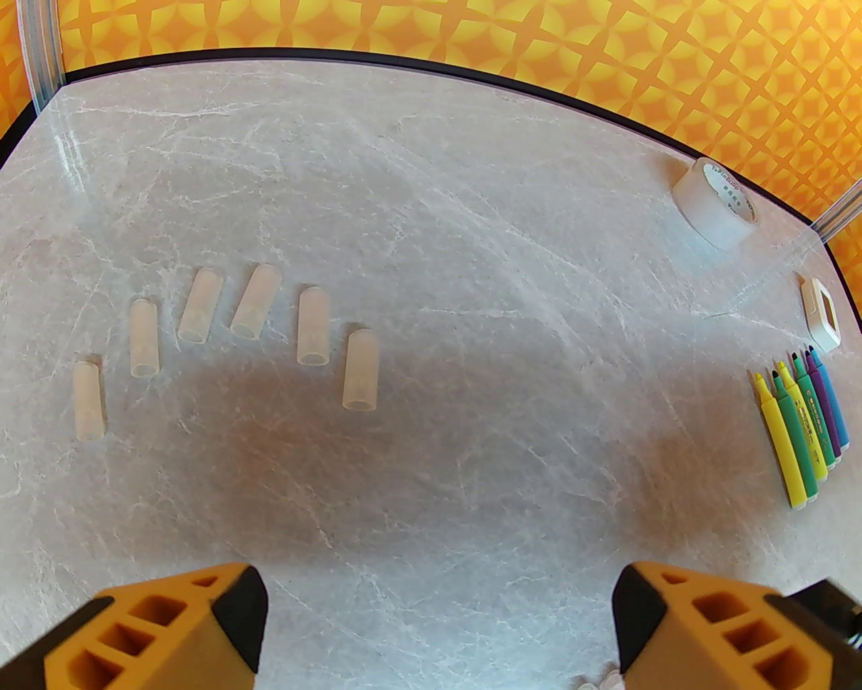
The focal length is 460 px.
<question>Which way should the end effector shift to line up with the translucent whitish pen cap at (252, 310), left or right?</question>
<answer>Easy: left.</answer>
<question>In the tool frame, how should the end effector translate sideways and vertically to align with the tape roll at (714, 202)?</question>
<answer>It's 10.9 inches right and 2.5 inches up.</answer>
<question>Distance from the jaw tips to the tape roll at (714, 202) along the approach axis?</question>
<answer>11.2 inches ahead.</answer>
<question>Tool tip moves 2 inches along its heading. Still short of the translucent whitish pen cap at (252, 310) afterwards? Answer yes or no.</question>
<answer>Yes.</answer>
